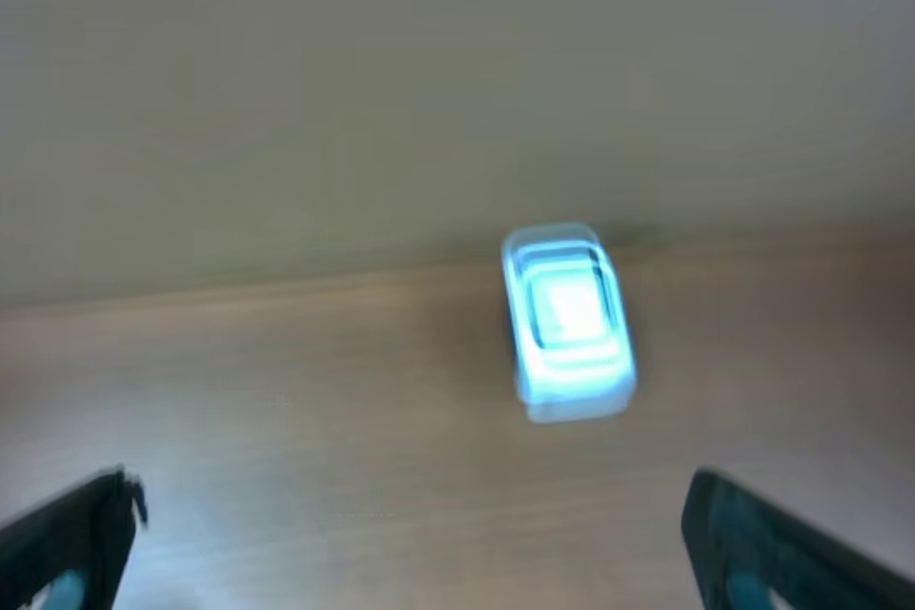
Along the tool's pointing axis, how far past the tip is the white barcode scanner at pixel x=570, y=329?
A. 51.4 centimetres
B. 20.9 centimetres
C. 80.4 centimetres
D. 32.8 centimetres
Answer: D.
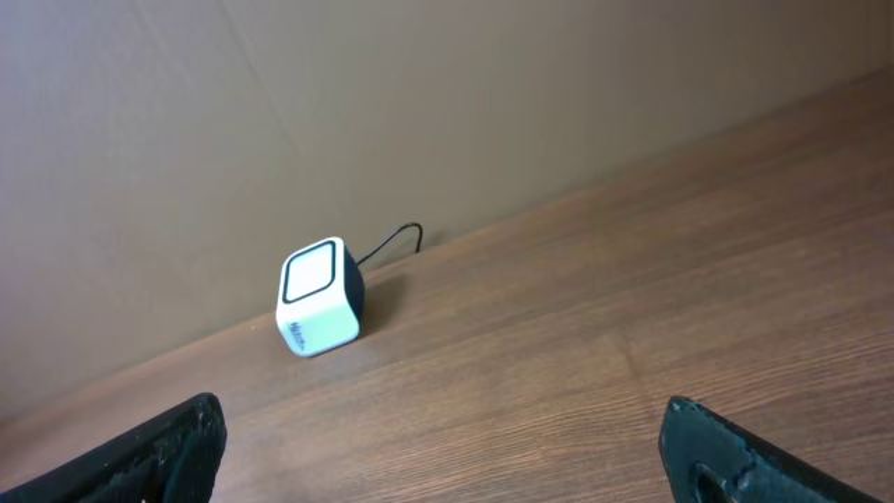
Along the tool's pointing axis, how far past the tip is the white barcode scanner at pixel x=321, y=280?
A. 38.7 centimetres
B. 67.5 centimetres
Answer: A.
